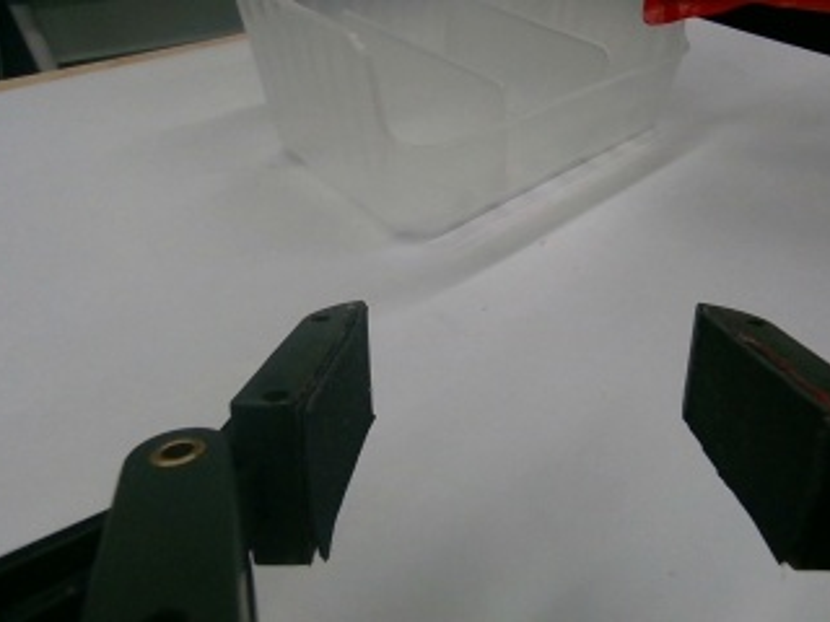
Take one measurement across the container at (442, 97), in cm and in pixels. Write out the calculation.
True size: about 22.5 cm
Edge pixels: (273, 117), (654, 117)
Apparent size = 654 - 273 = 381 px
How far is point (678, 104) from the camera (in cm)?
39.6
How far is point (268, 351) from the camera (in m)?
0.211
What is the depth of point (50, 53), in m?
1.300
